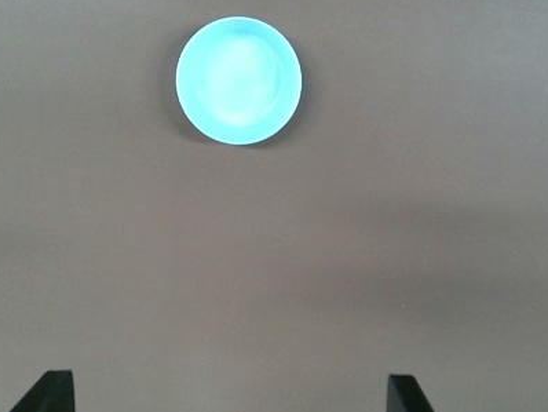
[request] the depth at the point at (x=304, y=317)? Tell me briefly.
[reply] Roughly 62.1 cm.
[request] Does the point at (x=406, y=161) sit beyond the 130 cm mark from the camera? Return a boolean.
[reply] False
[request] Can you measure the point at (x=406, y=161) to the point at (x=453, y=204)? Tell me briefly.
[reply] 7.4 cm
[request] camera to the point at (x=233, y=325) distance pls
Tell me briefly.
[reply] Estimated at 61.9 cm.
